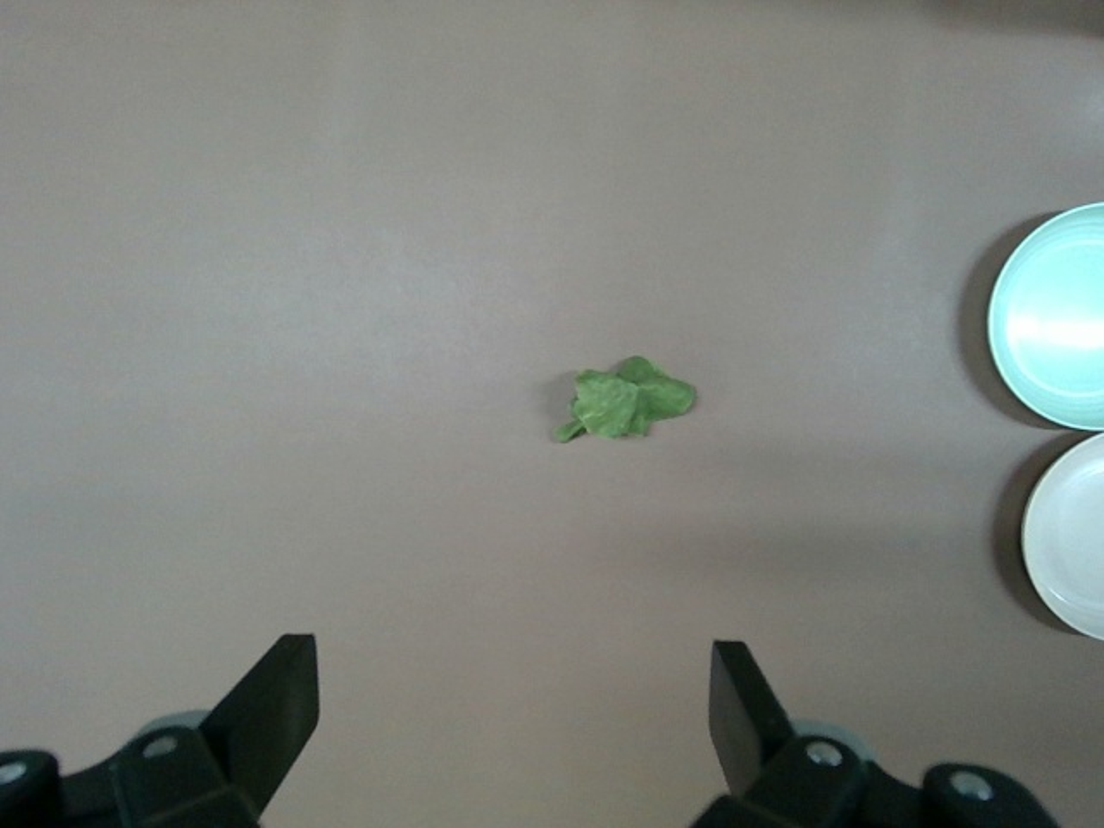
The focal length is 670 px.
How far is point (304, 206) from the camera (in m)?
0.628
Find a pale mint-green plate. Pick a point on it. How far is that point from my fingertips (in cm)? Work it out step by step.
Where the fingertips would meet: pixel (515, 674), depth: about 16.4 cm
Pale mint-green plate: pixel (1047, 294), depth: about 60.1 cm
Forward = object depth - fingertip depth = 60.1 - 16.4 = 43.7 cm
Right of the fingertips: about 45.6 cm
Down from the fingertips: about -17.8 cm
Total distance = sqrt(forward^2 + right^2 + down^2) = sqrt(43.7^2 + 45.6^2 + (-17.8)^2) = 65.6 cm
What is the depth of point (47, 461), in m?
0.655
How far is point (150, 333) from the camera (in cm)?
64.2
